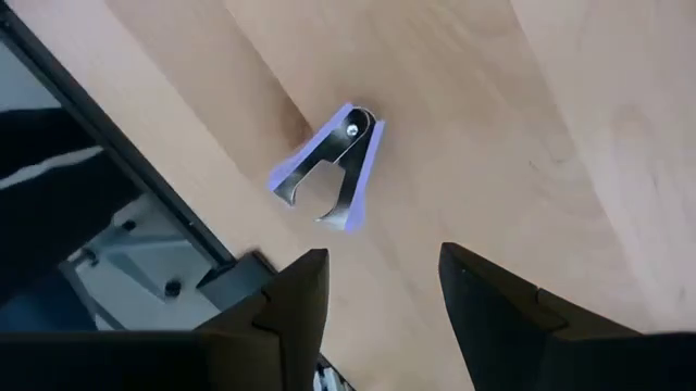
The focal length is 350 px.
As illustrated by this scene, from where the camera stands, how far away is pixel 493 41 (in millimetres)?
136

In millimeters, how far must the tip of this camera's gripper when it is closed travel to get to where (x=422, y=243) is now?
81

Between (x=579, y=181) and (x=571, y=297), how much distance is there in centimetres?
6.5

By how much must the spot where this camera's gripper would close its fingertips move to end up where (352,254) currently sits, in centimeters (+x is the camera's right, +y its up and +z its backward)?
(-0.9, -1.4, -8.9)

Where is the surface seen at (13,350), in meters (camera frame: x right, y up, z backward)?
(-0.033, -0.015, -0.035)

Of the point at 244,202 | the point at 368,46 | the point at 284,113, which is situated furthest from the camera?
the point at 244,202

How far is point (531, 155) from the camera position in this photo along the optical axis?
0.499 feet

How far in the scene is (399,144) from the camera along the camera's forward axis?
0.16m

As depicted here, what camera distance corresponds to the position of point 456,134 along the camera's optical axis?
0.16 metres

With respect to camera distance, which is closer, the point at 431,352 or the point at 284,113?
the point at 284,113

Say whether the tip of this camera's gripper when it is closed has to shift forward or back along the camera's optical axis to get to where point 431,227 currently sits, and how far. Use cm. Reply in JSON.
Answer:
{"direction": "forward", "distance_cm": 7.0}

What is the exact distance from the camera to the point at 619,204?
15.3 cm

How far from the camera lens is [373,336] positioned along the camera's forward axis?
22.4 cm

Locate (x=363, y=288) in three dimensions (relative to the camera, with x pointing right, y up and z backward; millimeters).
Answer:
(9, -54, -208)

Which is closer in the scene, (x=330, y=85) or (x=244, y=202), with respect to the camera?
(x=330, y=85)

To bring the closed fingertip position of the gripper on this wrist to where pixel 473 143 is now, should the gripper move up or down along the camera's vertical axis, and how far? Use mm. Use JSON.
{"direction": "up", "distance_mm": 42}

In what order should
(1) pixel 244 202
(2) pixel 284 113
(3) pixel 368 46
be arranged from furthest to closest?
(1) pixel 244 202 → (2) pixel 284 113 → (3) pixel 368 46

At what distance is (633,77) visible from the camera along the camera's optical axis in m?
0.13

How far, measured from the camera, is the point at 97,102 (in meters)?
0.19

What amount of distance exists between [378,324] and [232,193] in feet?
0.39

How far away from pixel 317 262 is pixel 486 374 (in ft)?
0.15

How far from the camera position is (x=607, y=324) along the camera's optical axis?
60 millimetres

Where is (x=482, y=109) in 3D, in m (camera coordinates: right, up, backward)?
(0.056, 0.037, -0.148)

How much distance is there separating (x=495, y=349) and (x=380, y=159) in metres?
0.11

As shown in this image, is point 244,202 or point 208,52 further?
point 244,202

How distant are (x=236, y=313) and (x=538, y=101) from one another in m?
0.14

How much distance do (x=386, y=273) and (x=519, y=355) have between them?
136 millimetres
